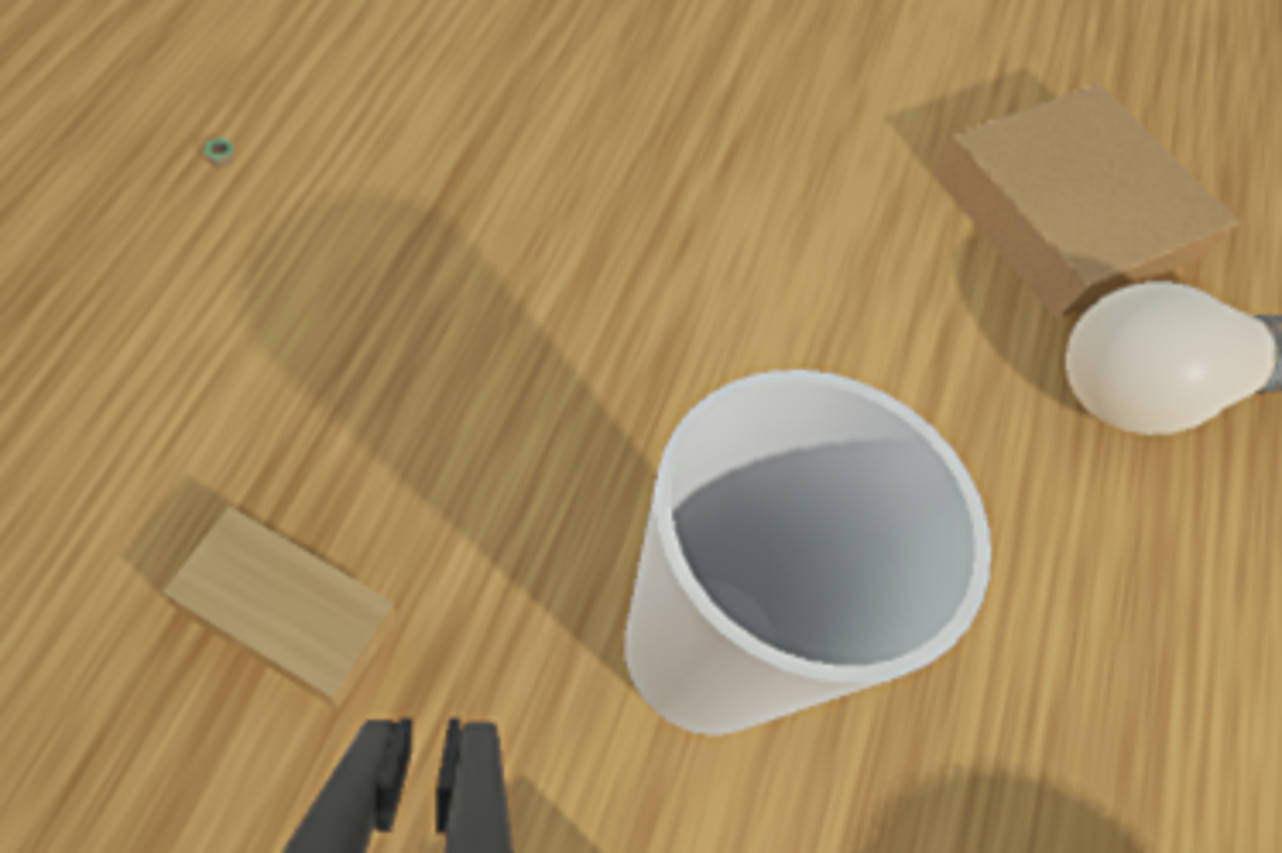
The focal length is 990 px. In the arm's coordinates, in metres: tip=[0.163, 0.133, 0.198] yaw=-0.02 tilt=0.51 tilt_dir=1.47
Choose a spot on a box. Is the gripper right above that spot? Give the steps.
Box: pixel (1081, 196)
Going straight down, the gripper lands at: (437, 835)
Gap right in the picture ≈ 0.218 m
Gap up in the picture ≈ 0.213 m
Picture right, in the arm's axes = (cos(yaw), sin(yaw)) = (cos(-0.02), sin(-0.02)) = (1.000, -0.020)
Picture up, in the arm's axes = (-sin(yaw), cos(yaw)) = (0.020, 1.000)
Move = gap right · picture right + gap up · picture up = 0.218 · (1.000, -0.020) + 0.213 · (0.020, 1.000) = (0.222, 0.209) m
New position = tip + move = (0.163, 0.133) + (0.222, 0.209) = (0.385, 0.342) m
Length of the move = √(0.222² + 0.209²) = 0.305 m
Lined up (within 0.02 m)? 0.305 ≥ 0.02, so no
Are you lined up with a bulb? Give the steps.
Bulb: pixel (1191, 357)
Going straight down, the gripper lands at: (437, 835)
Gap right in the picture ≈ 0.215 m
Gap up in the picture ≈ 0.131 m
Picture right, in the arm's axes = (cos(yaw), sin(yaw)) = (cos(-0.02), sin(-0.02)) = (1.000, -0.020)
Picture up, in the arm's axes = (-sin(yaw), cos(yaw)) = (0.020, 1.000)
Move = gap right · picture right + gap up · picture up = 0.215 · (1.000, -0.020) + 0.131 · (0.020, 1.000) = (0.218, 0.127) m
New position = tip + move = (0.163, 0.133) + (0.218, 0.127) = (0.381, 0.260) m
Length of the move = √(0.218² + 0.127²) = 0.252 m
Lined up (within 0.02 m)? 0.252 ≥ 0.02, so no
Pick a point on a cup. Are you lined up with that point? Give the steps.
Cup: pixel (800, 553)
Going straight down, the gripper lands at: (437, 835)
Gap right in the picture ≈ 0.093 m
Gap up in the picture ≈ 0.068 m
Picture right, in the arm's axes = (cos(yaw), sin(yaw)) = (cos(-0.02), sin(-0.02)) = (1.000, -0.020)
Picture up, in the arm's axes = (-sin(yaw), cos(yaw)) = (0.020, 1.000)
Move = gap right · picture right + gap up · picture up = 0.093 · (1.000, -0.020) + 0.068 · (0.020, 1.000) = (0.094, 0.066) m
New position = tip + move = (0.163, 0.133) + (0.094, 0.066) = (0.257, 0.199) m
Length of the move = √(0.094² + 0.066²) = 0.115 m
Lined up (within 0.02 m)? 0.115 ≥ 0.02, so no
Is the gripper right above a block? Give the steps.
Block: pixel (282, 608)
Going straight down, the gripper lands at: (437, 835)
Gap right in the picture ≈ -0.045 m
Gap up in the picture ≈ 0.055 m
Picture right, in the arm's axes = (cos(yaw), sin(yaw)) = (cos(-0.02), sin(-0.02)) = (1.000, -0.020)
Picture up, in the arm's axes = (-sin(yaw), cos(yaw)) = (0.020, 1.000)
Move = gap right · picture right + gap up · picture up = -0.045 · (1.000, -0.020) + 0.055 · (0.020, 1.000) = (-0.044, 0.056) m
New position = tip + move = (0.163, 0.133) + (-0.044, 0.056) = (0.119, 0.189) m
Length of the move = √((-0.044)² + 0.056²) = 0.071 m
Lined up (within 0.02 m)? 0.071 ≥ 0.02, so no
